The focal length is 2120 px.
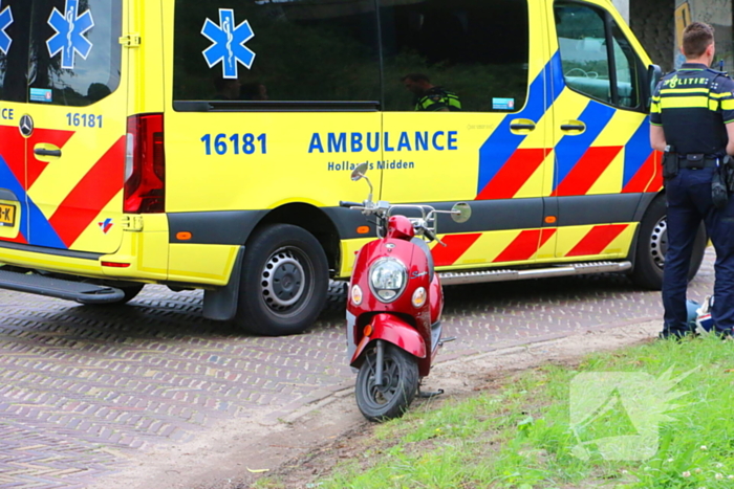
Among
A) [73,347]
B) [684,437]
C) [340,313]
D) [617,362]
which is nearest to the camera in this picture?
[684,437]

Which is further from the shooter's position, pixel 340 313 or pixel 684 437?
pixel 340 313

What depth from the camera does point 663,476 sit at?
6.68 m

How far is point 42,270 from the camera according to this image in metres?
14.3

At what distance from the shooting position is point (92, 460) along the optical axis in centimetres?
941

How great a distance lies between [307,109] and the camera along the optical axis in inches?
555

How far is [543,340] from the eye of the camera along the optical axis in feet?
46.3

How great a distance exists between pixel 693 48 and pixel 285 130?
9.79ft

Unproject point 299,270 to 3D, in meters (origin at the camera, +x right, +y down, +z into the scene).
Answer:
(-0.46, 0.18, 14.52)

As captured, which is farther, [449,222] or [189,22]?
[449,222]

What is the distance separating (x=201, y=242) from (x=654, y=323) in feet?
12.0

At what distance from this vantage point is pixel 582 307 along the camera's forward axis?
16.9 metres

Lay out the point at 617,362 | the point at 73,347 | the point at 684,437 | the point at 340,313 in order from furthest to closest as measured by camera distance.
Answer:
the point at 340,313
the point at 73,347
the point at 617,362
the point at 684,437

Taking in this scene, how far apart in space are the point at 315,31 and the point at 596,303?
4.27 metres

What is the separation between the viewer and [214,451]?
32.2ft

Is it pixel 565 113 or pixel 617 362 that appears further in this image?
pixel 565 113

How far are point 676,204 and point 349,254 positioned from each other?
295cm

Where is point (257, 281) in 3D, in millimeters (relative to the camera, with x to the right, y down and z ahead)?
(-726, 243, 14031)

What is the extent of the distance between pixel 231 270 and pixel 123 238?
3.42 feet

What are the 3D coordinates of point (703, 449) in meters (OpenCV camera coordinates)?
(1.16, 0.71, 7.34)

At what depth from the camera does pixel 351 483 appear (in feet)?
26.0

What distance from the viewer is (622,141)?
56.0 feet

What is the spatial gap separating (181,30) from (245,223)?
1438mm
